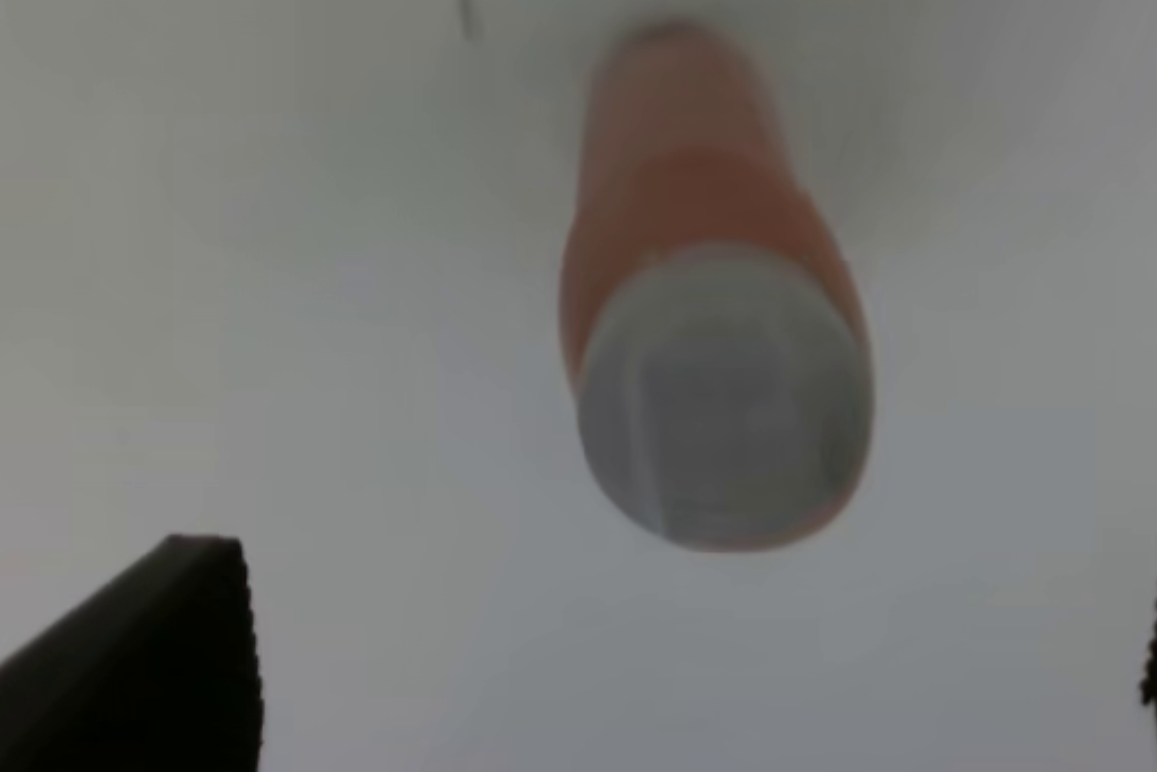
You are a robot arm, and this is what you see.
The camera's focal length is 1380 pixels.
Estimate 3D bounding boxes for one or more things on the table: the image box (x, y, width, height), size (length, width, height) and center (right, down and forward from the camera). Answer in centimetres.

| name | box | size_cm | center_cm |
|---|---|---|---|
| orange bottle | [561, 23, 311, 527] | [3.2, 2.9, 11.5] | [1.5, -2.2, 17.8] |

